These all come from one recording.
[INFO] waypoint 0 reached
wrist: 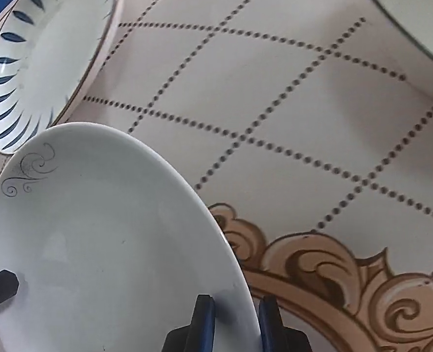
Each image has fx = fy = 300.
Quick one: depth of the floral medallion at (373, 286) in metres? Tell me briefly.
Somewhere near 0.129 m.
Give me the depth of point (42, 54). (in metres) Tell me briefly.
Looks like 0.235 m.
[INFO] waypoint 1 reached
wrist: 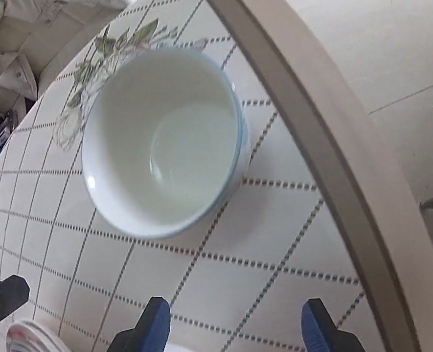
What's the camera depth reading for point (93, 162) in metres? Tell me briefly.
Roughly 0.197 m from the viewpoint.
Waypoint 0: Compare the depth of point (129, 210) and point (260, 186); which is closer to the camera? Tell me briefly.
Point (129, 210) sits closer.
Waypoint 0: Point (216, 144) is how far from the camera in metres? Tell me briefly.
Estimated at 0.164 m.
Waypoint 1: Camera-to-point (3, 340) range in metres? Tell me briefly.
0.385 m, roughly.
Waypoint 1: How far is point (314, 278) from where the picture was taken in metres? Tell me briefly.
About 0.186 m from the camera.
